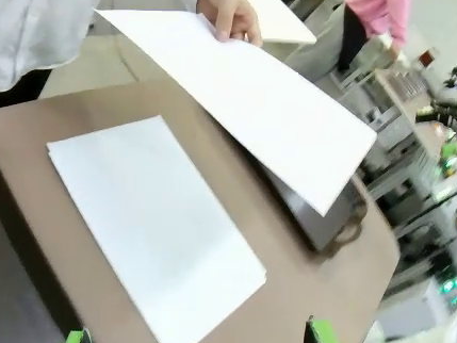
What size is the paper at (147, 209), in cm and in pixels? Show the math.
Actual size ≈ 31.0 cm
Endpoints: (96, 132), (221, 321)
Apparent size = √((221 − 96)² + (321 − 132)²) = 227 px
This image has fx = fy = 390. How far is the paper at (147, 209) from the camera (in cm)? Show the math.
Distance = focal length × actual size ÷ apparent size = 390 × 31.0 ÷ 227 = 53.3 cm
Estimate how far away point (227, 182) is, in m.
0.62
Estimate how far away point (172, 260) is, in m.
0.49
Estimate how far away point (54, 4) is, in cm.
48.7
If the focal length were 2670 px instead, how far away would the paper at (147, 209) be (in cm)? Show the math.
Distance = focal length × actual size ÷ apparent size = 2670 × 31.0 ÷ 227 = 364.6 cm
